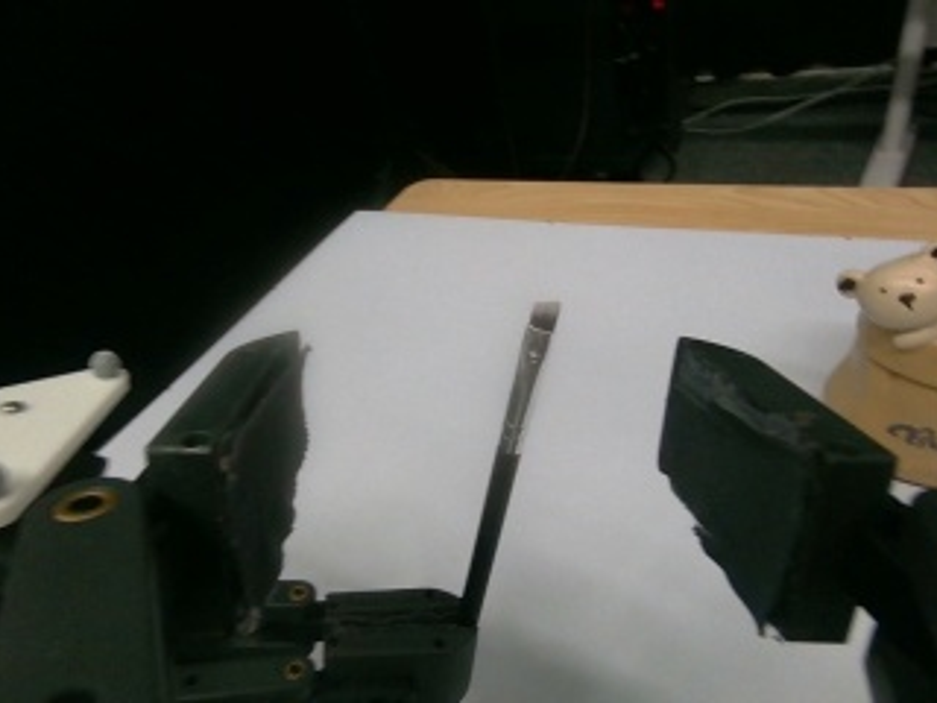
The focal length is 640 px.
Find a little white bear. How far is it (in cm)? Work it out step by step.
Position in the image: (906, 291)
Endpoints: (895, 260), (906, 347)
Size in the image = sqrt((906 - 895)^2 + (347 - 260)^2) = 88 px
Real size: about 3.1 cm
Depth = focal length * real size / size in the image = 640 * 3.1 / 88 = 22.5 cm
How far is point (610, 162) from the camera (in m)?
1.58
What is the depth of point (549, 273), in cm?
44.6
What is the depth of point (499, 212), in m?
0.57
